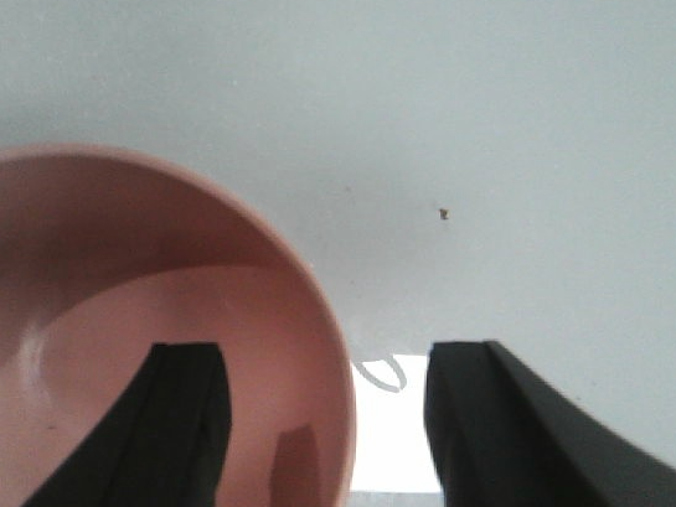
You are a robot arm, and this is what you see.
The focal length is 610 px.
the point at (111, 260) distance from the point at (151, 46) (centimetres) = 7.0
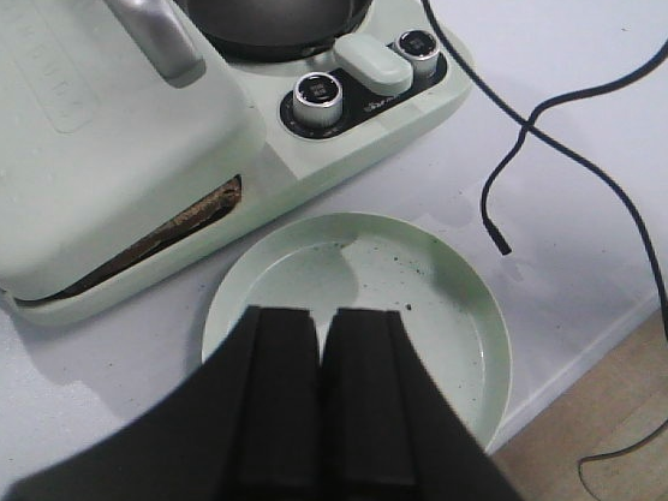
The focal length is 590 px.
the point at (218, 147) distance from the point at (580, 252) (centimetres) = 26.9
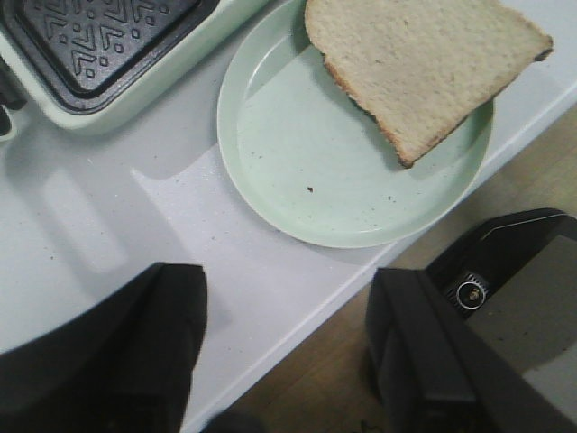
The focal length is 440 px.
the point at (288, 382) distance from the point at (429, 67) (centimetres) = 91.4
